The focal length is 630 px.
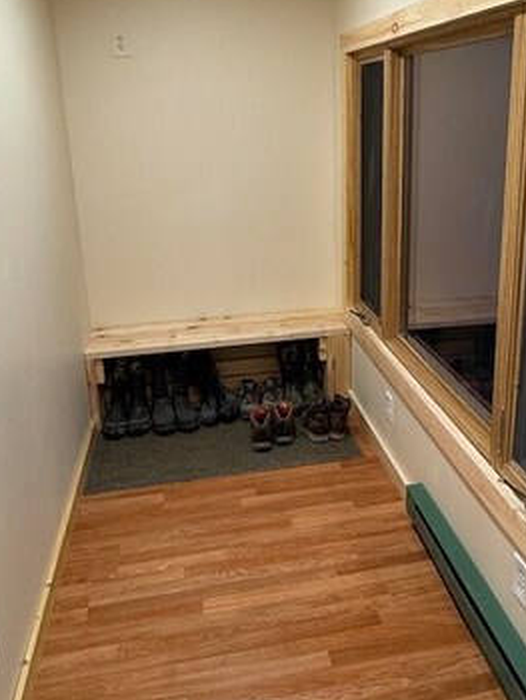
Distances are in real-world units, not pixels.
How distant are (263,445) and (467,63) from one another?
6.66 feet

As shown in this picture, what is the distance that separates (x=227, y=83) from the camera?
3305 mm

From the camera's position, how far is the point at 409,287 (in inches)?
109

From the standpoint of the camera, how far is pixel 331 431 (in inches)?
131

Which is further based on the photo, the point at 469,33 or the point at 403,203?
the point at 403,203

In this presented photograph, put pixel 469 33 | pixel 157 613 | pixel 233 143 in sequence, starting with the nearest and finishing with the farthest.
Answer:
pixel 469 33
pixel 157 613
pixel 233 143

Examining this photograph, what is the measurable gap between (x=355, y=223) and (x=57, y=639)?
224 centimetres

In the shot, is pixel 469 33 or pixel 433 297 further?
pixel 433 297

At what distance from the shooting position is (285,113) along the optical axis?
338 centimetres

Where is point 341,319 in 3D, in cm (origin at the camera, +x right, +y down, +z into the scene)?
(48, -21, 359)

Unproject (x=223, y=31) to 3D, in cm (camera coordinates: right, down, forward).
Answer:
(-19, -171, 320)

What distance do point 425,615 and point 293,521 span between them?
71cm

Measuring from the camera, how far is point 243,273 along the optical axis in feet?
12.1

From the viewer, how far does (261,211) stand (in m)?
3.57

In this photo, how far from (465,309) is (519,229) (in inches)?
30.2

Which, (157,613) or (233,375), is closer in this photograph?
(157,613)

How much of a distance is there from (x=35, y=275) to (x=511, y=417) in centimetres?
179

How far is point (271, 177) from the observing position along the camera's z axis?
11.5 ft

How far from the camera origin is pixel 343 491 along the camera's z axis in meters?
2.89

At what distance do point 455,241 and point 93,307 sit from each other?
6.99ft

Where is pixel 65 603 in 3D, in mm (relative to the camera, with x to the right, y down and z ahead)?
(-664, 858, 2391)

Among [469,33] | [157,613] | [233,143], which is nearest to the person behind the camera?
[469,33]

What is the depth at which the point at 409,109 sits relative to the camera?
2.47m
